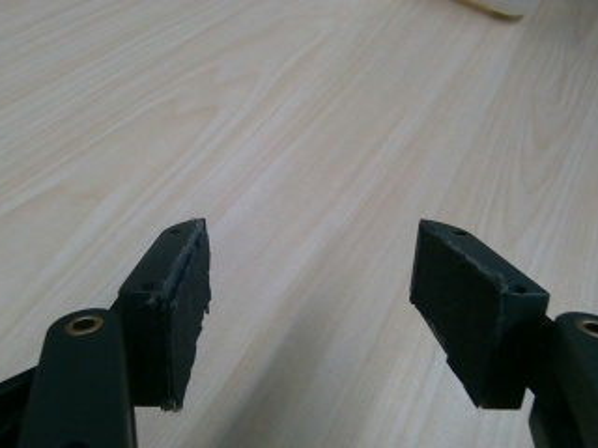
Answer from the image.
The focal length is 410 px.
Operator: What's the depth to the spot at <23, 238>?
Robot: 16.2 centimetres
Operator: Of the spot at <247, 94> and the spot at <206, 185>, which is a longer way from the camera?
Robot: the spot at <247, 94>
Operator: Does the gap between the lens and the spot at <355, 379> exceed 10 centimetres?
Robot: yes
Operator: Need depth of the spot at <469, 170> from the camera.
Robot: 22.6 centimetres
